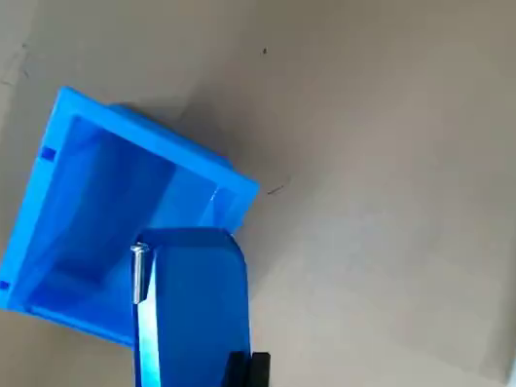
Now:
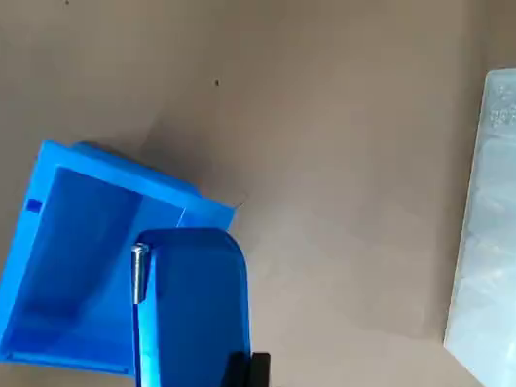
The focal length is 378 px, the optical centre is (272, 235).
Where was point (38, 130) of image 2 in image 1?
[80, 87]
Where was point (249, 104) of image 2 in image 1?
[299, 78]
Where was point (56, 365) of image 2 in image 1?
[71, 326]
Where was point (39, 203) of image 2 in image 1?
[53, 152]
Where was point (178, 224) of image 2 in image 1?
[211, 202]
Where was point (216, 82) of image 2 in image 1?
[263, 50]
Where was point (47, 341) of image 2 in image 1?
[67, 301]
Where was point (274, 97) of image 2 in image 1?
[328, 72]
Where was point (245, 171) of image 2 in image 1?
[288, 152]
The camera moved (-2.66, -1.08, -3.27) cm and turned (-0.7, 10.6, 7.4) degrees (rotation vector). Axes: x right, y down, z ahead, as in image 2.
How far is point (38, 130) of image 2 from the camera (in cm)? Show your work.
In image 1: (80, 87)
Lens distortion: small
With the camera's turn undone = (80, 87) rotated by (0.7, -10.6, -7.4) degrees = (-41, 96)
Disparity in x = -41 - 38 = -79 px
Pixels from centre = -41 - 272 = -313 px
Depth = (focal length * move right - pixels from centre * move ahead) / disparity = (378 * (-2.66) - (-313) * (-3.27)) / (-79) = (-1005.48 - 1023.51) / (-79) = -2028.99 / (-79) = 25.7 cm
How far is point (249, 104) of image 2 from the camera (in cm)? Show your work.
In image 1: (299, 78)
Lens distortion: small
With the camera's turn undone = (299, 78) rotated by (0.7, -10.6, -7.4) degrees = (208, 73)
Disparity in x = 208 - 249 = -41 px
Pixels from centre = 208 - 272 = -64 px
Depth = (focal length * move right - pixels from centre * move ahead) / disparity = (378 * (-2.66) - (-64) * (-3.27)) / (-41) = (-1005.48 - 209.28) / (-41) = -1214.76 / (-41) = 29.6 cm
